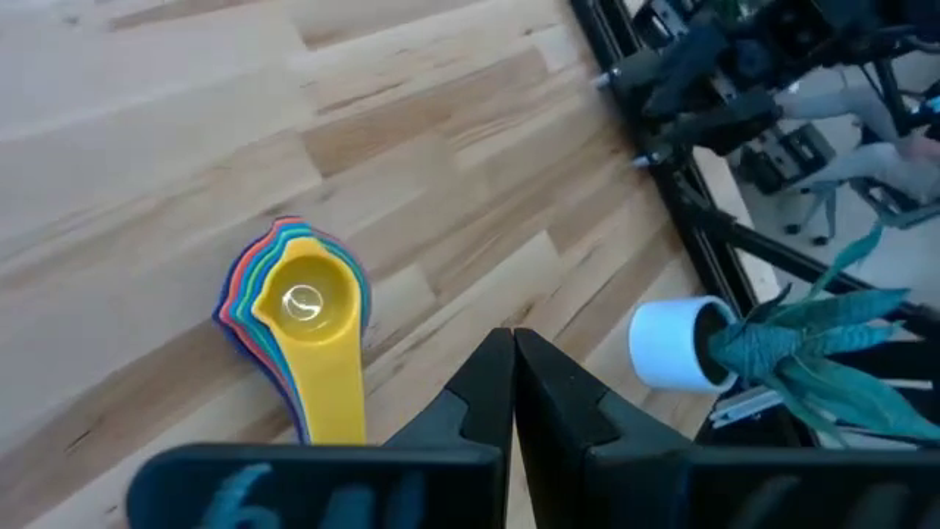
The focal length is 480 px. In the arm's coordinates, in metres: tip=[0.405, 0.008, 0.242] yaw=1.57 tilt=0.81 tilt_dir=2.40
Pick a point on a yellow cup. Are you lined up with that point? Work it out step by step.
Yellow cup: pixel (309, 309)
Going straight down, the gripper lands at: (298, 365)
Error right in the picture ≈ 0.007 m
Error up in the picture ≈ 0.032 m
Picture right, in the arm's axes = (cos(yaw), sin(yaw)) = (cos(1.57), sin(1.57)) = (0.001, 1.000)
Picture up, in the arm's axes = (-sin(yaw), cos(yaw)) = (-1.000, 0.001)
Move = error right × picture right + error up × picture up = 0.007 × (0.001, 1.000) + 0.032 × (-1.000, 0.001) = (-0.032, 0.007) m
New position = tip + move = (0.405, 0.008) + (-0.032, 0.007) = (0.373, 0.015) m
Distance to move = √((-0.032)² + 0.007²) = 0.033 m
Lined up (within 0.02 m)? 0.033 ≥ 0.02, so no
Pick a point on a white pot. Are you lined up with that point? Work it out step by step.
White pot: pixel (673, 366)
Going straight down, the gripper lands at: (298, 365)
Error right in the picture ≈ 0.384 m
Error up in the picture ≈ 0.002 m
Picture right, in the arm's axes = (cos(yaw), sin(yaw)) = (cos(1.57), sin(1.57)) = (0.001, 1.000)
Picture up, in the arm's axes = (-sin(yaw), cos(yaw)) = (-1.000, 0.001)
Move = error right × picture right + error up × picture up = 0.384 × (0.001, 1.000) + 0.002 × (-1.000, 0.001) = (-0.002, 0.384) m
New position = tip + move = (0.405, 0.008) + (-0.002, 0.384) = (0.403, 0.392) m
Distance to move = √((-0.002)² + 0.384²) = 0.384 m
Lined up (within 0.02 m)? 0.384 ≥ 0.02, so no
